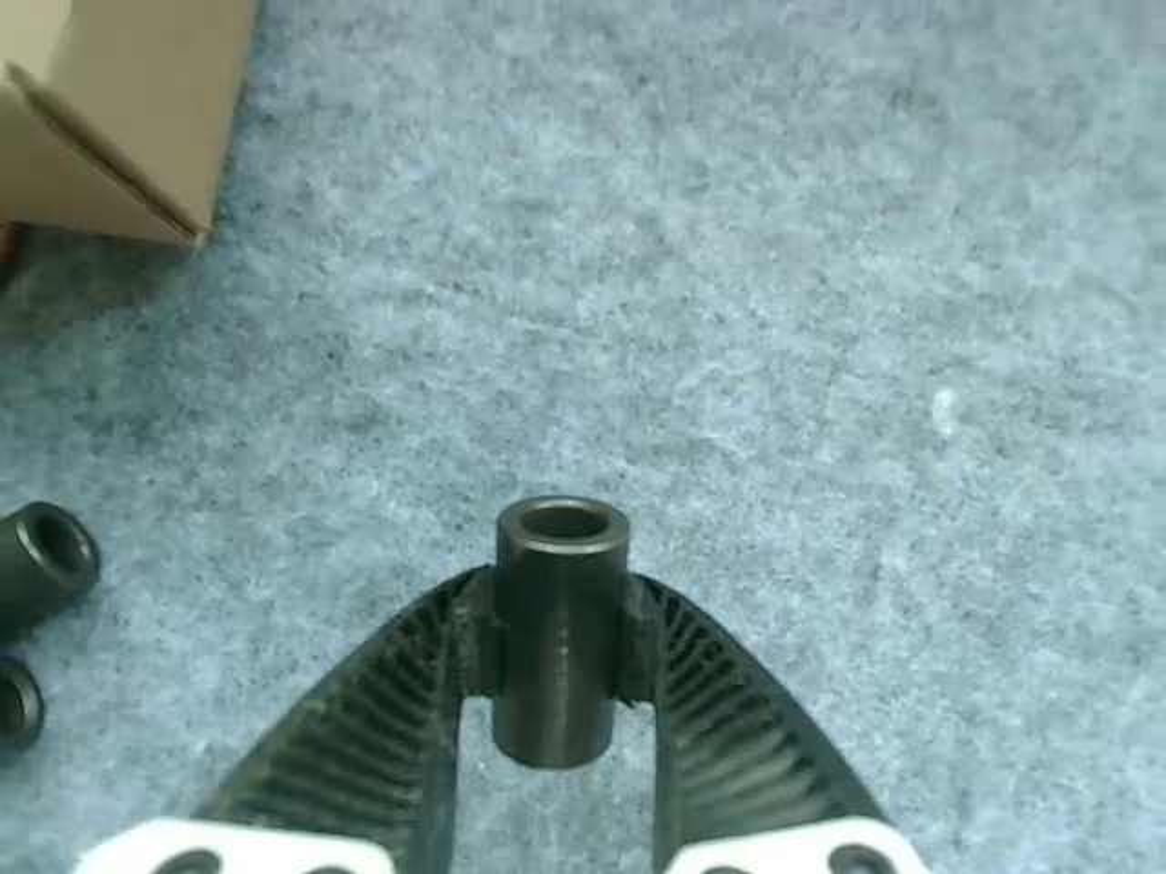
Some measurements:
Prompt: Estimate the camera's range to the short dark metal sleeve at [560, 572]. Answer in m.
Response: roughly 0.108 metres

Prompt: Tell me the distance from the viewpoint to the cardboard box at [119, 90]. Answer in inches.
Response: roughly 4.7 inches

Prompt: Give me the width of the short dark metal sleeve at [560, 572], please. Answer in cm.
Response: roughly 1.6 centimetres

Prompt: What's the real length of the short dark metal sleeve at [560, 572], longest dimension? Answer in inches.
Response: roughly 1.5 inches

